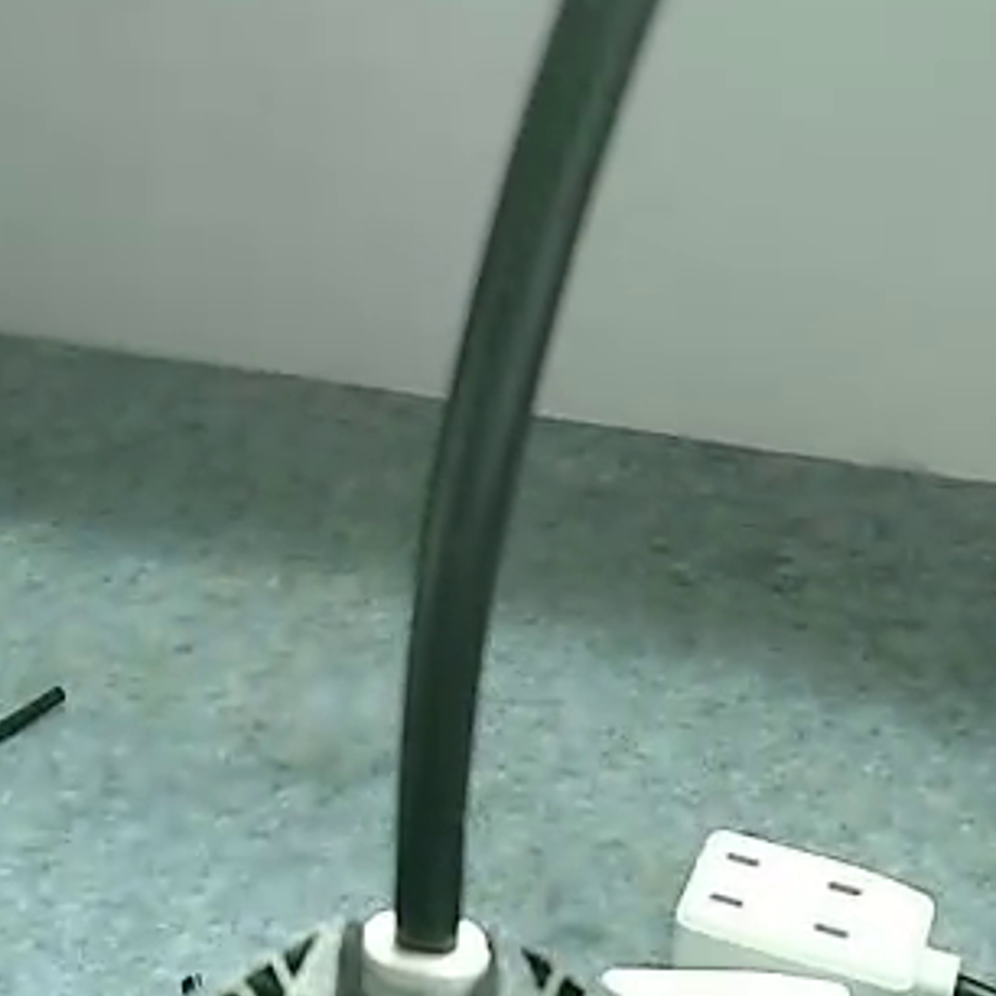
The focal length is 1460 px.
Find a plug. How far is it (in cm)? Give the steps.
Location: (763, 906)
Edge pixels: (686, 890), (956, 975)
Span in the image = √((956 - 686)² + (975 - 890)²) = 283 px
True span ≈ 5.5 cm
Depth = focal length · true span / span in the image = 1460 · 5.5 / 283 = 28.4 cm
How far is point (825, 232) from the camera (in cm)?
42.6
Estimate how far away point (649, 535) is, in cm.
44.6
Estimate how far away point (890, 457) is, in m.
0.458
